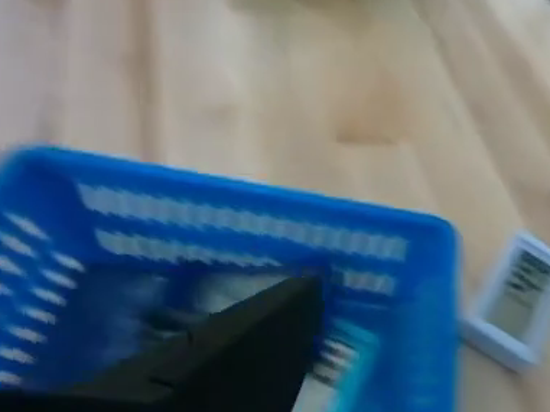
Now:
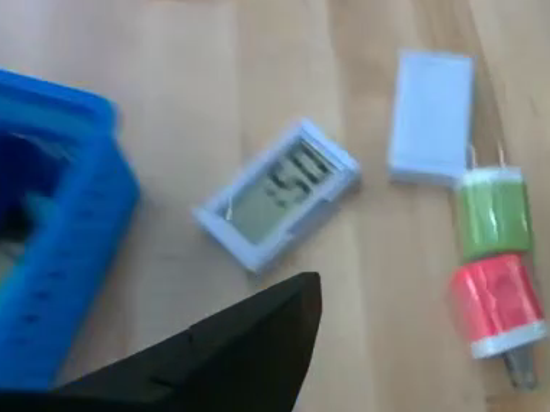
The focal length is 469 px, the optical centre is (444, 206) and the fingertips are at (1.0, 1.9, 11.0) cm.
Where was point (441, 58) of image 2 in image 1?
out of view
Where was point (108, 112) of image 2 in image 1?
[451, 230]
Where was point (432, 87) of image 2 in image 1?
out of view
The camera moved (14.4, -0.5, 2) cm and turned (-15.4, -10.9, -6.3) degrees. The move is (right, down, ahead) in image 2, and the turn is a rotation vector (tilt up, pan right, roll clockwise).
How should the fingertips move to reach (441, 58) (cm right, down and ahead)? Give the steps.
In image 1: out of view, so can't triangulate
Depth by eye ≈ 22.0 cm
Right of the camera = (x − centre x) × depth / focal length = (441 − 444) × 22.0 / 469 = -0.1 cm
Down from the camera = (y − centre y) × depth / focal length = (58 − 206) × 22.0 / 469 = -6.9 cm
From the fingertips = (right, down, depth) − fingertips = (-0.1, -6.9, 22.0) − (1.0, 1.9, 11.0) = (-1.1, -8.8, 11.0) cm
Would closing now pinch that exact spot? no
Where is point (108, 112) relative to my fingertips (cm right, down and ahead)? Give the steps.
In image 1: (451, 230)
Lens distortion: small
Corrected for the turn = (451, 230) rotated by (15.4, 10.9, 6.3) degrees = (548, 107)
Disparity in x = 548 − 108 = 440 px
Pixels from centre = 548 − 444 = 104 px
Depth = (focal length × move right − pixels from centre × move ahead) / disparity = (469 × 14.4 − 104 × 2) / 440 = (6753.6 − 208) / 440 = 6545.6 / 440 = 14.9 cm
Right of the camera = (x − centre x) × depth / focal length = (108 − 444) × 14.9 / 469 = -10.7 cm
Down from the camera = (y − centre y) × depth / focal length = (112 − 206) × 14.9 / 469 = -3.0 cm
From the fingertips = (right, down, depth) − fingertips = (-10.7, -3.0, 14.9) − (1.0, 1.9, 11.0) = (-11.7, -4.9, 3.9) cm
Would closing now pinch that exact spot? no
